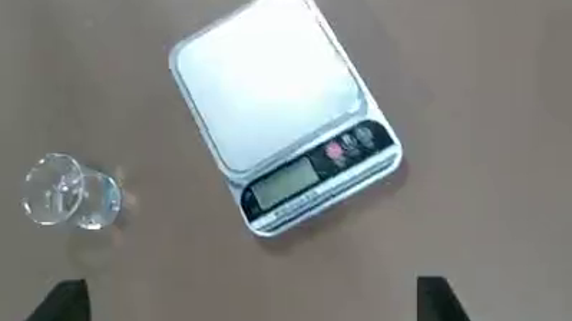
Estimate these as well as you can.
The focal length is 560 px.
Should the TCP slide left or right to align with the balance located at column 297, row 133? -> Right
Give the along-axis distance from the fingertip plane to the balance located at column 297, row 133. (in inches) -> 12.5 inches
